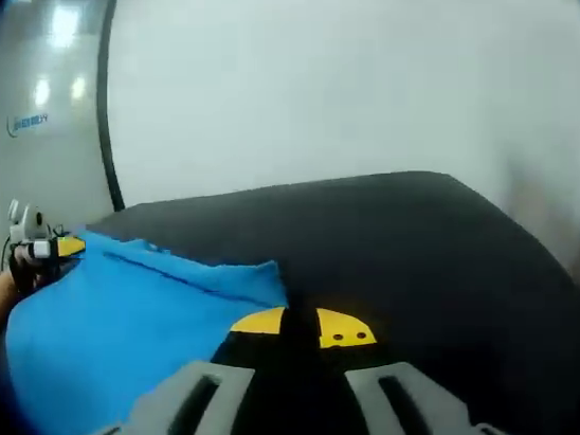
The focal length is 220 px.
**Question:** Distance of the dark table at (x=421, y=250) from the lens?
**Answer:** 157 mm

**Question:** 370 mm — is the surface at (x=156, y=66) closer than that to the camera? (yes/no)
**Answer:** No

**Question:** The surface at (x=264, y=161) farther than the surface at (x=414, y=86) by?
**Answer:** 197 mm

